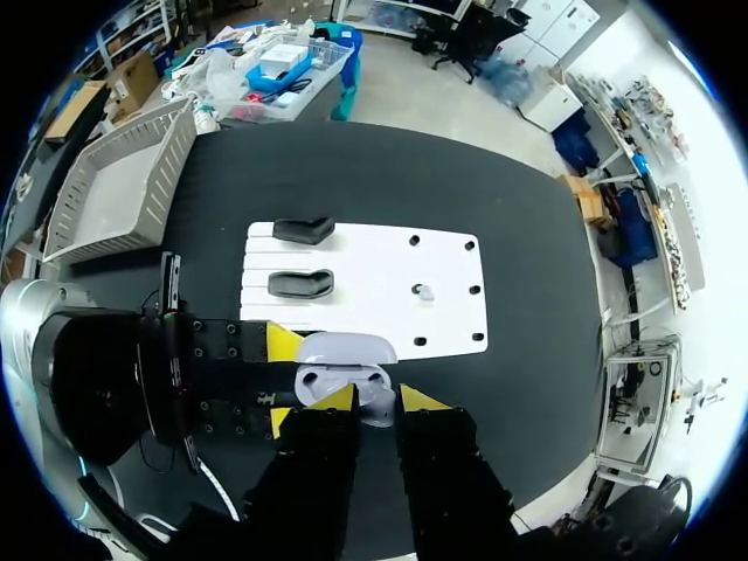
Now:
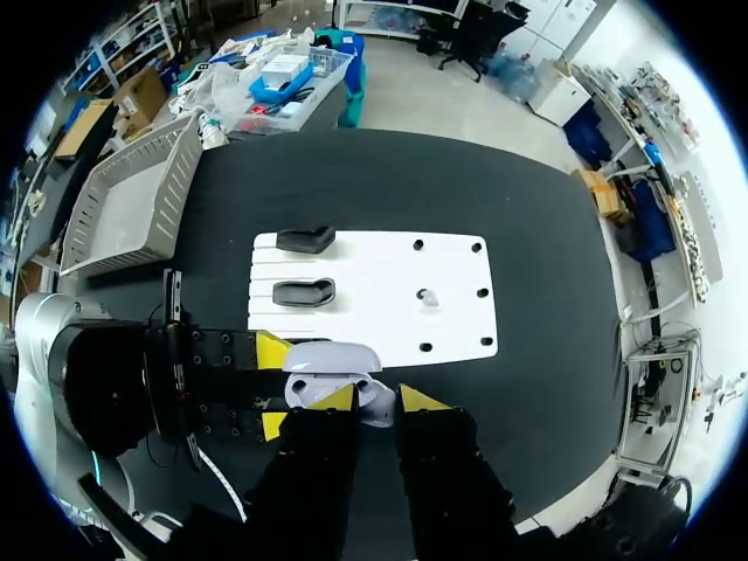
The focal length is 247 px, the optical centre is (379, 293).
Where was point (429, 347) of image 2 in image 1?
[423, 341]
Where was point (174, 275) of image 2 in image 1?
[173, 259]
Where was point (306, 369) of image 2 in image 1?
[319, 361]
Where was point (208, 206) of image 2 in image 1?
[200, 192]
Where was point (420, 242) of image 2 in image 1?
[416, 238]
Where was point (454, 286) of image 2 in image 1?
[447, 282]
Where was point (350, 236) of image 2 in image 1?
[346, 229]
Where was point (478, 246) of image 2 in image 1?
[471, 244]
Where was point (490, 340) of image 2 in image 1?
[481, 336]
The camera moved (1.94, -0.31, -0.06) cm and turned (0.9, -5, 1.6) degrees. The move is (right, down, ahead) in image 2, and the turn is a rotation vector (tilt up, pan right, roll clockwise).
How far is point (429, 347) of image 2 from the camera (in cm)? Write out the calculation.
Match in image 1: (423, 341)
Lens distortion: small
With the camera's turn undone = (423, 341) rotated by (-0.9, 5, -1.6) degrees = (447, 344)
Disparity in x = 447 - 429 = 18 px
Pixels from centre = 447 - 379 = 68 px
Depth = (focal length * move right - pixels from centre * move ahead) / disparity = (247 * 1.94 - 68 * (-0.06)) / 18 = (479.18 - (-4.08)) / 18 = 483.26 / 18 = 26.8 cm
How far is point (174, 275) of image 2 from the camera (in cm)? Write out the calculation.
Match in image 1: (173, 259)
Lens distortion: too large to triangulate
Estimated depth ~ 11.3 cm
